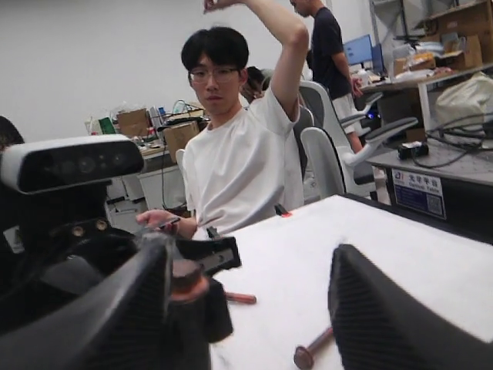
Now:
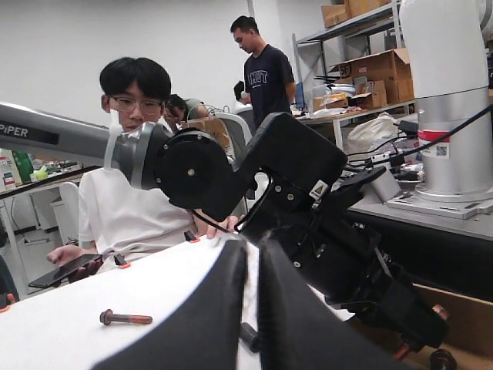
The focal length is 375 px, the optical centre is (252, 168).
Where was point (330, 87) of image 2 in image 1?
[415, 47]
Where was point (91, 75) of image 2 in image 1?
[166, 52]
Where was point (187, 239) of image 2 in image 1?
[278, 213]
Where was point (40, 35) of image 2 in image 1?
[118, 16]
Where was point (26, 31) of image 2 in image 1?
[106, 13]
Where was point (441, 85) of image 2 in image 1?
out of view
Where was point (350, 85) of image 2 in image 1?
[437, 44]
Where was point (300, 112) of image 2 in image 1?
[378, 77]
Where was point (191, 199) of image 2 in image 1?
moved
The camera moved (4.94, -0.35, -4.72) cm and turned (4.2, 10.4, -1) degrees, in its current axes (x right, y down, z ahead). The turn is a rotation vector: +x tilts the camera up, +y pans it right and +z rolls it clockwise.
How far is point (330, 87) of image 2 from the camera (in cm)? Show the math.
In image 1: (415, 47)
Lens distortion: small
Without the rotation = (415, 47) rotated by (-4.2, -10.4, 1) degrees = (339, 85)
Parallax in x = 339 − 330 = 9 px, too small to triangulate
Depth by eye ≈ 339.3 cm
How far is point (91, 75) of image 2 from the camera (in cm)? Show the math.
In image 1: (166, 52)
Lens distortion: small
Without the rotation = (166, 52) rotated by (-4.2, -10.4, 1) degrees = (95, 73)
Parallax in x = 95 − 91 = 4 px, too small to triangulate
Depth by eye ≈ 355.7 cm
